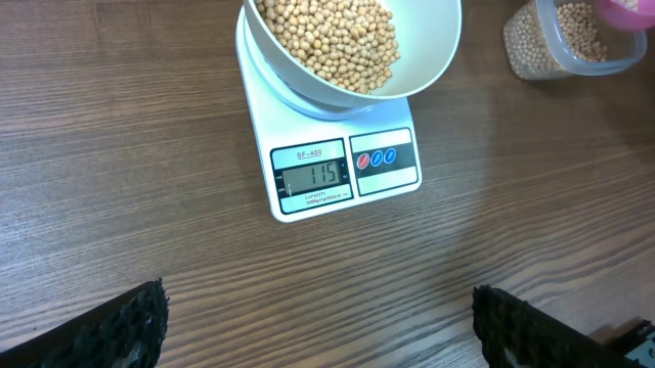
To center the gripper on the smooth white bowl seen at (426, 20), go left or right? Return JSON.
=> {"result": "right"}
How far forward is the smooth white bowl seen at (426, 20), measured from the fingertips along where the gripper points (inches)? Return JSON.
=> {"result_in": 9.4}
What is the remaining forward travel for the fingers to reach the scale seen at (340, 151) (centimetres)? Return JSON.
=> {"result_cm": 20.6}
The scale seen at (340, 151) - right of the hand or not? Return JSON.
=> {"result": true}
